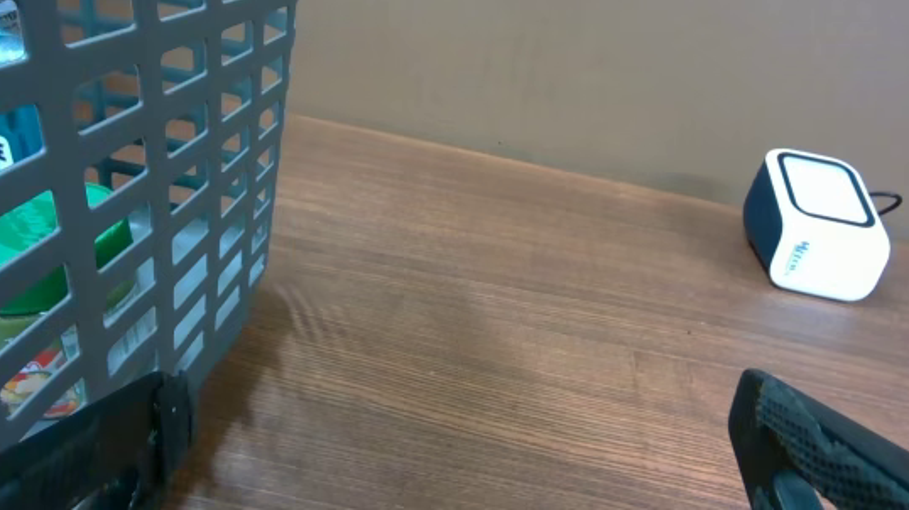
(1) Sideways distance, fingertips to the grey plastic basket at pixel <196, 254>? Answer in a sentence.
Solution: Seen from the wrist camera, the grey plastic basket at pixel <196, 254> is offset from the fingertips by 105 millimetres left.
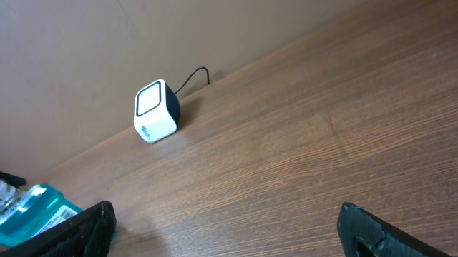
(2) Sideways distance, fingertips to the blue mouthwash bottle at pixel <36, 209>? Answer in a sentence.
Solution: Seen from the wrist camera, the blue mouthwash bottle at pixel <36, 209> is offset from the fingertips by 237 millimetres left.
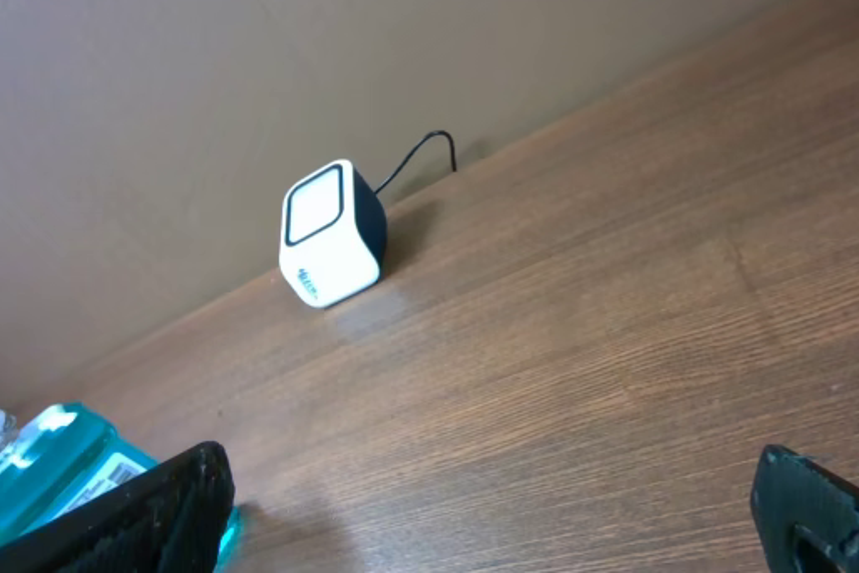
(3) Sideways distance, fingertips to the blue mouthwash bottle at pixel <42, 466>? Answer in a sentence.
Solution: Seen from the wrist camera, the blue mouthwash bottle at pixel <42, 466> is offset from the fingertips by 237 millimetres left.
